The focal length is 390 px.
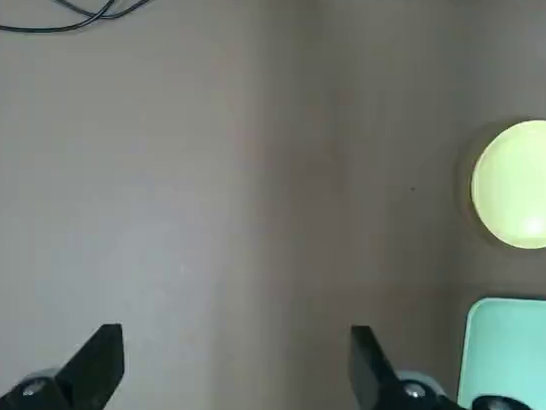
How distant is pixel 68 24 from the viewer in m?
0.51

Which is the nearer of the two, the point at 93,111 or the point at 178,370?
the point at 93,111

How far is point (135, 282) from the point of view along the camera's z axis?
0.54 m

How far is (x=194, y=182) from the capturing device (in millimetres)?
539

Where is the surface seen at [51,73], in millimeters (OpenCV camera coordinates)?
(-302, -179, 511)

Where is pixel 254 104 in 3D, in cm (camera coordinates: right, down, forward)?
(-2.7, -14.0, 54.1)

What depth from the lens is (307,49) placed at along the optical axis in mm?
544

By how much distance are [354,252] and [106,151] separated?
37.9cm

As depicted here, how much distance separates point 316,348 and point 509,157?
0.40m

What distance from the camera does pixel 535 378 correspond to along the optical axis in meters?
0.61

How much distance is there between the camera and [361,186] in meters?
0.56

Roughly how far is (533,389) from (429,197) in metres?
0.35

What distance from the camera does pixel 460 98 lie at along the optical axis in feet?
1.87

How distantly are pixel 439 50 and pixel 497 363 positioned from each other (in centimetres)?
48.1

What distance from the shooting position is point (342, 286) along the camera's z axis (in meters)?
0.57

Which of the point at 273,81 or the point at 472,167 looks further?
the point at 472,167

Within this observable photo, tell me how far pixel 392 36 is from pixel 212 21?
25.5 centimetres

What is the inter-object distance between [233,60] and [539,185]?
0.49m

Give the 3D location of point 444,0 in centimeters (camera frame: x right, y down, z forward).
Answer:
(24.5, -29.3, 55.8)

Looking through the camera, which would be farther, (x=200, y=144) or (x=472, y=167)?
(x=472, y=167)

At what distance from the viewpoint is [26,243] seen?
20.52 inches
